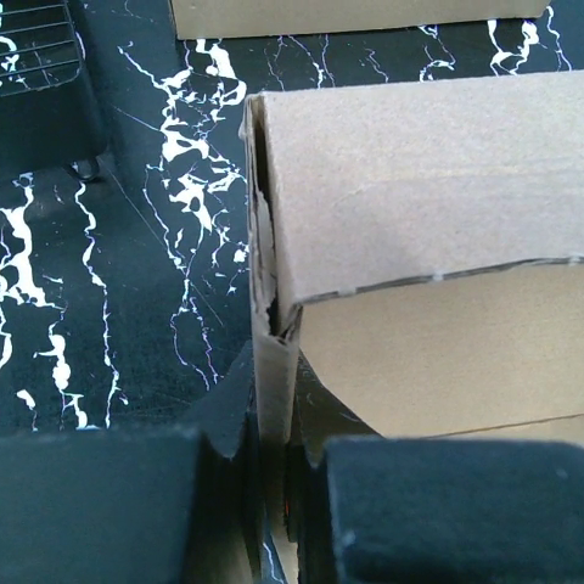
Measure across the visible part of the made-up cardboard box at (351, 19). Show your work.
True span ≈ 21.4 cm
Opposite edges: (174, 19), (484, 19)
Apparent span = 484 − 174 = 310 px
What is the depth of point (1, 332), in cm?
24.2
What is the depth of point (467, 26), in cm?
33.2
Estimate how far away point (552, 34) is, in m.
0.334
